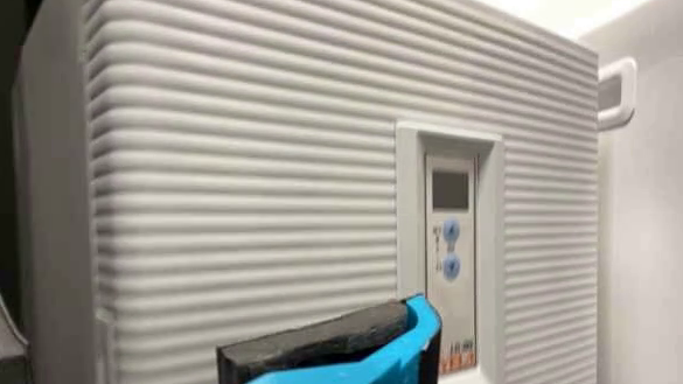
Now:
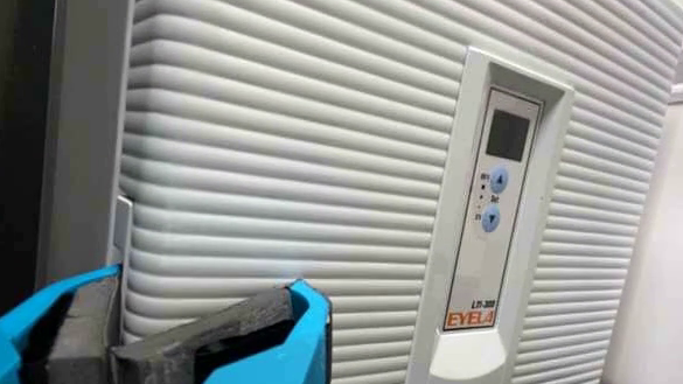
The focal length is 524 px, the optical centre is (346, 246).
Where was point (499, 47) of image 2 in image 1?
[425, 118]
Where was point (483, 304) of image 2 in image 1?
[461, 347]
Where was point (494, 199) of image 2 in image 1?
[450, 248]
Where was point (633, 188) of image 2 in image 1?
[581, 214]
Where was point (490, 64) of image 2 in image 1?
[419, 134]
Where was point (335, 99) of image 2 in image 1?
[284, 192]
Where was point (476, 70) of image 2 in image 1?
[407, 142]
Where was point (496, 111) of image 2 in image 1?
[435, 172]
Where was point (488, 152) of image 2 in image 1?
[435, 208]
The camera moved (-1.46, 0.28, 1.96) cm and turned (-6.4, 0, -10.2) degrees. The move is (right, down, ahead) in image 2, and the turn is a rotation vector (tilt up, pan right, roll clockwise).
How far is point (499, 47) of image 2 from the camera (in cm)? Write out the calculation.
Same point in image 1: (425, 118)
Lens distortion: small
With the camera's turn undone = (425, 118) rotated by (6.4, 0, 10.2) degrees = (455, 71)
Parallax in x = 455 - 499 = -44 px
Pixels from centre = 455 - 346 = 109 px
Depth = (focal length * move right - pixels from centre * move ahead) / parallax = (524 * (-1.46) - 109 * 1.96) / (-44) = (-765.04 - 213.64) / (-44) = -978.68 / (-44) = 22.2 cm
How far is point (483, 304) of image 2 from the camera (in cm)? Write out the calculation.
Same point in image 1: (461, 347)
Lens distortion: small
With the camera's turn undone = (461, 347) rotated by (6.4, 0, 10.2) degrees = (445, 306)
Parallax in x = 445 - 483 = -38 px
Pixels from centre = 445 - 346 = 99 px
Depth = (focal length * move right - pixels from centre * move ahead) / parallax = (524 * (-1.46) - 99 * 1.96) / (-38) = (-765.04 - 194.04) / (-38) = -959.08 / (-38) = 25.2 cm
